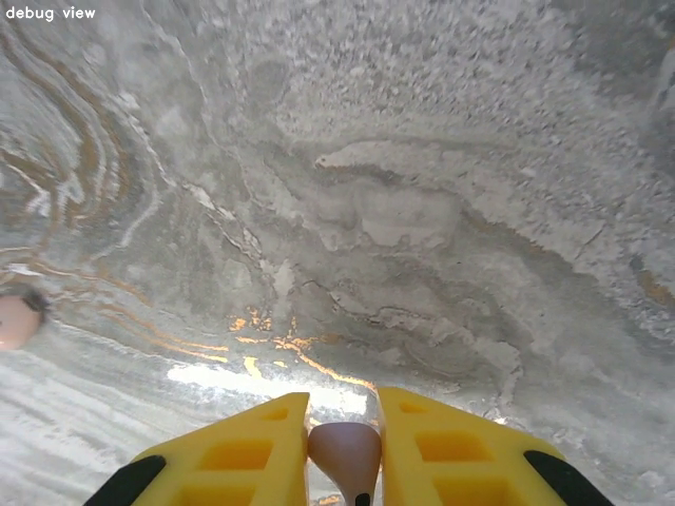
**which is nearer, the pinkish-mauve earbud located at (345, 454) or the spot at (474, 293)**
The pinkish-mauve earbud located at (345, 454).

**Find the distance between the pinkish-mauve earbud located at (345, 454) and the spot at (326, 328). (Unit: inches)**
1.4 in.

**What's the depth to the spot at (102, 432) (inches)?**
5.2 in.

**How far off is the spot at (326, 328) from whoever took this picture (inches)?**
4.5 in.

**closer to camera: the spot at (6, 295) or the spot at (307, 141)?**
The spot at (307, 141).

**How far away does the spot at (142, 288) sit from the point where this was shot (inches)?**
4.8 in.

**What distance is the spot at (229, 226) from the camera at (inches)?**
4.5 in.

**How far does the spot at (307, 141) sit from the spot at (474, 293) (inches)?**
2.3 in.

